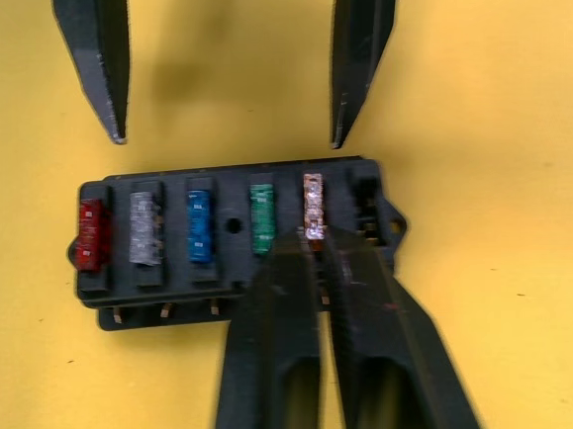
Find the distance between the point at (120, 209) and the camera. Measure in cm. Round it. 11cm
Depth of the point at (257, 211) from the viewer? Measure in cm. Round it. 11cm
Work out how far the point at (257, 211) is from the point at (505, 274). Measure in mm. 89mm
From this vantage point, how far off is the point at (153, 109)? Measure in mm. 146mm
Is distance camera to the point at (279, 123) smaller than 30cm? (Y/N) Y
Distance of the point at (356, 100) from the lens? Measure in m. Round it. 0.12m
